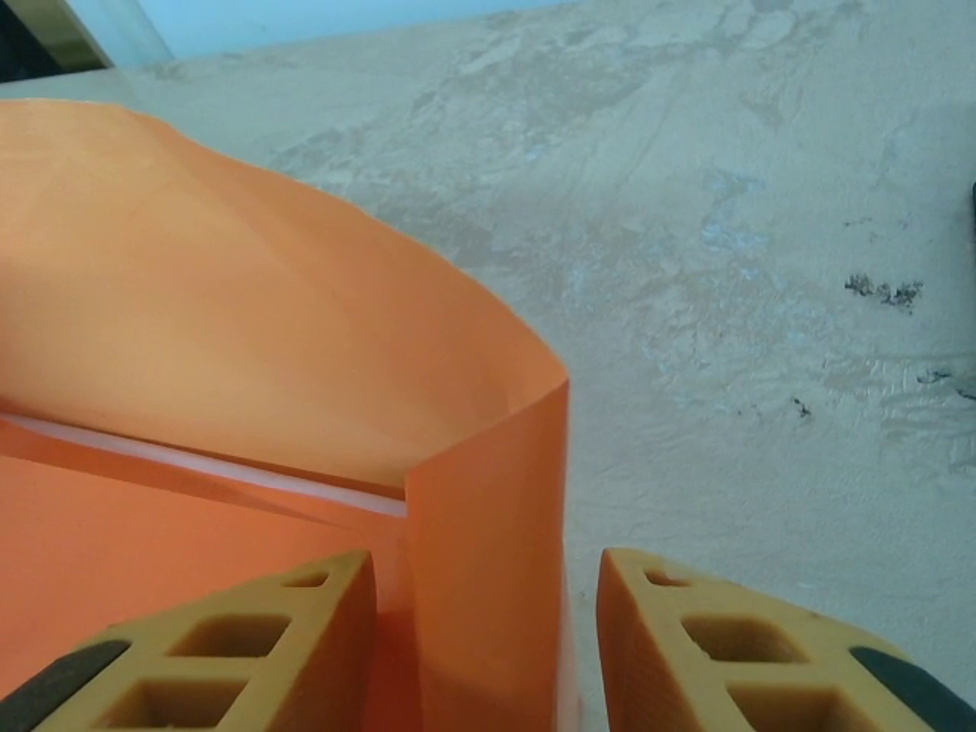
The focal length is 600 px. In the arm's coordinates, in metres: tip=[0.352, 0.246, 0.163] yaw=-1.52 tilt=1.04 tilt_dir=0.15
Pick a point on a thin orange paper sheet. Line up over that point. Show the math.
Thin orange paper sheet: pixel (199, 304)
Going straight down, the gripper lands at: (565, 672)
Gap right in the picture ≈ -0.049 m
Gap up in the picture ≈ 0.046 m
Picture right, in the arm's axes = (cos(yaw), sin(yaw)) = (cos(-1.52), sin(-1.52)) = (0.051, -0.999)
Picture up, in the arm's axes = (-sin(yaw), cos(yaw)) = (0.999, 0.051)
Move = gap right · picture right + gap up · picture up = -0.049 · (0.051, -0.999) + 0.046 · (0.999, 0.051) = (0.043, 0.051) m
New position = tip + move = (0.352, 0.246) + (0.043, 0.051) = (0.395, 0.297) m
Distance to move = √(0.043² + 0.051²) = 0.067 m
Already lined up (within 0.02 m)? 0.067 ≥ 0.02, so no
